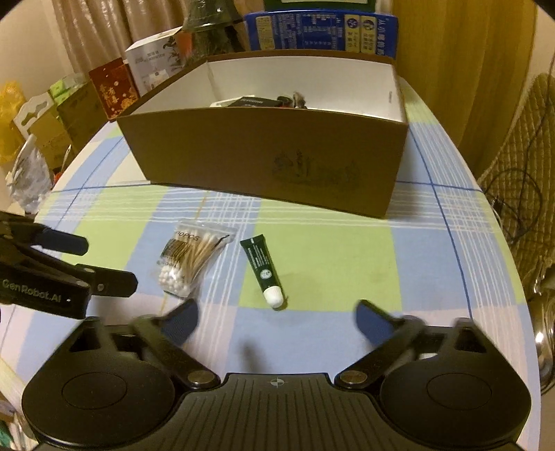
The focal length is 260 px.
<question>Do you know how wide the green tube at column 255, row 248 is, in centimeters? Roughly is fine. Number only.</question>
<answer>2</answer>
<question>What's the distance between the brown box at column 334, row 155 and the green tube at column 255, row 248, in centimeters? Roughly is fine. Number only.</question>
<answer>11</answer>
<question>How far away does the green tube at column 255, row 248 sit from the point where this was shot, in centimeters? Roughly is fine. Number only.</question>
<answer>25</answer>
